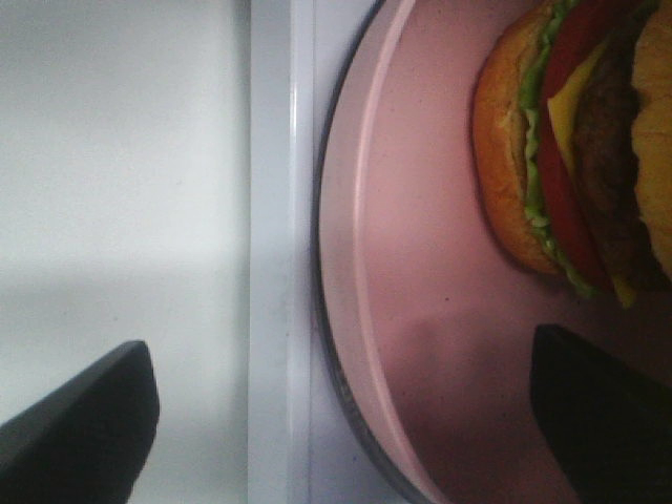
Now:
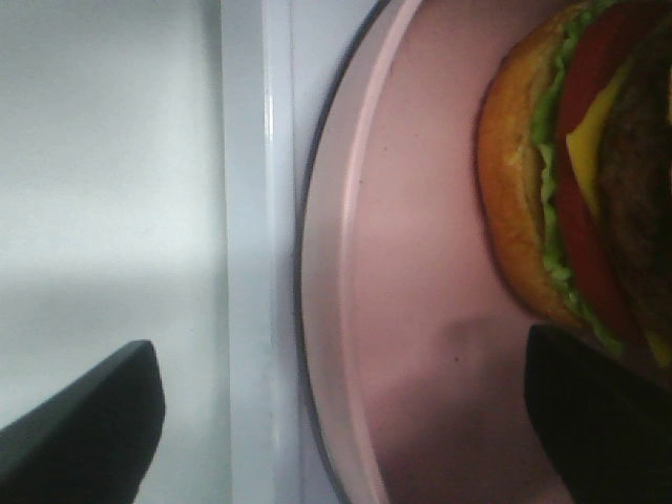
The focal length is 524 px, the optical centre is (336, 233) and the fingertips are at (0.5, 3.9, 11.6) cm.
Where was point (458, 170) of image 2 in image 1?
[456, 134]
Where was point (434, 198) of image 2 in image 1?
[433, 157]
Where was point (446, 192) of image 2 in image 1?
[444, 152]
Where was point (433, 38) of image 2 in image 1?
[437, 15]
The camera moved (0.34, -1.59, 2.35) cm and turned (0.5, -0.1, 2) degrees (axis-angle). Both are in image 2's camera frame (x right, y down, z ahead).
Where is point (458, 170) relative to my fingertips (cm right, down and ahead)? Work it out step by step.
Same point in image 1: (456, 134)
Lens distortion: small
Without the rotation = (456, 134) rotated by (-0.5, 0.1, -2) degrees = (453, 135)
Parallax in y = 135 - 170 = -35 px
Pixels from centre = 135 - 233 = -98 px
Depth = (focal length × move down - pixels from centre × move ahead) / parallax = (524 × (-1.59) - (-98) × 2.35) / (-35) = (-833.16 - (-230.3)) / (-35) = -602.86 / (-35) = 17.2 cm
Right of the camera = (x - centre x) × depth / focal length = (458 - 336) × 17.2 / 524 = 4.0 cm
Down from the camera = (y - centre y) × depth / focal length = (170 - 233) × 17.2 / 524 = -2.1 cm
Offset = (right, down, depth) - fingertips = (4.0, -2.1, 17.2) - (0.5, 3.9, 11.6) = (3.5, -6.0, 5.6) cm
Would the fingertips close on that exact spot? no
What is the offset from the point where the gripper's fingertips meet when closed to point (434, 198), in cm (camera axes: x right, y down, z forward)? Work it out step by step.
Same point in image 1: (433, 157)
Lens distortion: small
Without the rotation = (433, 157) rotated by (-0.5, 0.1, -2) degrees = (431, 158)
Parallax in y = 158 - 198 = -40 px
Pixels from centre = 158 - 233 = -75 px
Depth = (focal length × move down - pixels from centre × move ahead) / parallax = (524 × (-1.59) - (-75) × 2.35) / (-40) = (-833.16 - (-176.25)) / (-40) = -656.91 / (-40) = 16.4 cm
Right of the camera = (x - centre x) × depth / focal length = (434 - 336) × 16.4 / 524 = 3.1 cm
Down from the camera = (y - centre y) × depth / focal length = (198 - 233) × 16.4 / 524 = -1.1 cm
Offset = (right, down, depth) - fingertips = (3.1, -1.1, 16.4) - (0.5, 3.9, 11.6) = (2.6, -5.0, 4.8) cm
Would the fingertips close on that exact spot? no
